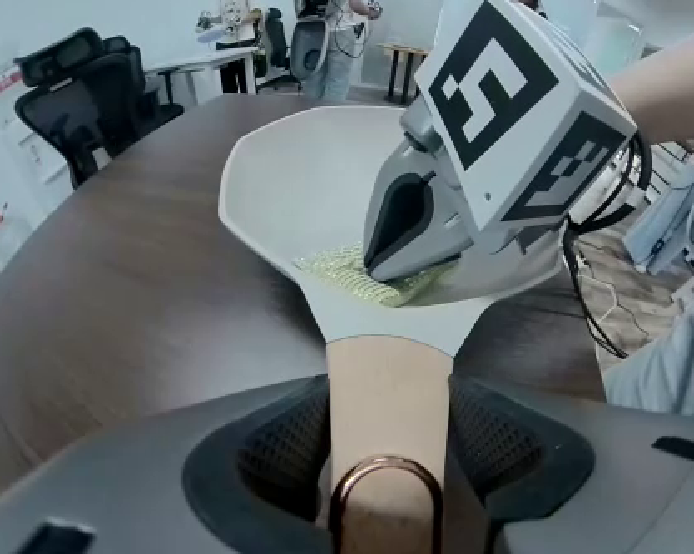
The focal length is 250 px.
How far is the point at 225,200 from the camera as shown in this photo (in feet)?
0.571

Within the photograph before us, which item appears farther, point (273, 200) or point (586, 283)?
point (586, 283)

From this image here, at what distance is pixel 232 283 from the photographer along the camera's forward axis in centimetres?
24.3

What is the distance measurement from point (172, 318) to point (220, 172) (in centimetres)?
25.1

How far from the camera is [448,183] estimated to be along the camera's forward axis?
123 millimetres

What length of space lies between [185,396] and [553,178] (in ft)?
0.874

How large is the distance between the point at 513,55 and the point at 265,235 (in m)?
0.218

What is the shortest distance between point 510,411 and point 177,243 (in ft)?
1.096

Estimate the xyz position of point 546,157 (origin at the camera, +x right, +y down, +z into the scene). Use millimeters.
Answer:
(63, -38, 60)

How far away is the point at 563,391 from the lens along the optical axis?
16.9cm

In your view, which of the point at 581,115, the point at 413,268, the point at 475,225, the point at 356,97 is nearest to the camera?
the point at 581,115

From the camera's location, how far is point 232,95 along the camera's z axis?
629 mm

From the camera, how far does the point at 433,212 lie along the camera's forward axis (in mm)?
148

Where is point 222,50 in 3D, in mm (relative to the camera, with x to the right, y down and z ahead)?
(-1228, -2011, 1717)

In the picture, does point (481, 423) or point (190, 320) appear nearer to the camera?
point (481, 423)

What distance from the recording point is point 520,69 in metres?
0.053

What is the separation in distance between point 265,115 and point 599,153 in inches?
24.89

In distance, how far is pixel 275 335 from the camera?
213 millimetres

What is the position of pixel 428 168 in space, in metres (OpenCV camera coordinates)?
(0.051, -0.070, 0.147)

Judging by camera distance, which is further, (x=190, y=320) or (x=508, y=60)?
(x=190, y=320)

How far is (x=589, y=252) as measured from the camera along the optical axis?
4.808 ft

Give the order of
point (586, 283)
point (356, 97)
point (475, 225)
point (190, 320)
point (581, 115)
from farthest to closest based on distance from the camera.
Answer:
point (356, 97)
point (586, 283)
point (190, 320)
point (475, 225)
point (581, 115)

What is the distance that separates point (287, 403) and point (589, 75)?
144mm
